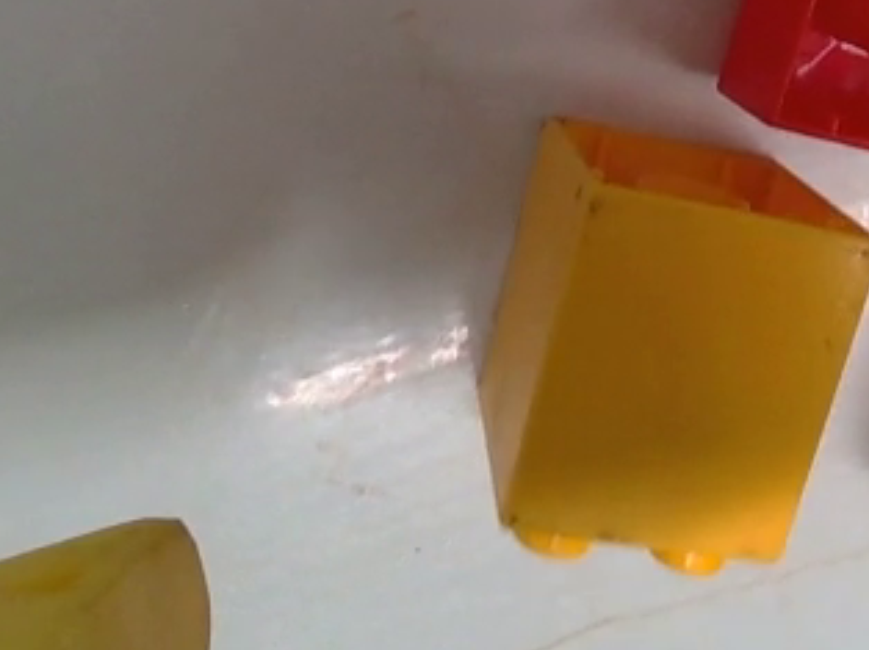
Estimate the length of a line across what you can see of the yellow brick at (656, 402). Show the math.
Actual size ≈ 4.8 cm
Edge pixels: (621, 546), (721, 147)
Size in pixels = √((721 − 621)² + (546 − 147)²) = 411 px
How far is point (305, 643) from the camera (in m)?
0.15
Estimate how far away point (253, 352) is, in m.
0.14
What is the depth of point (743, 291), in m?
0.11
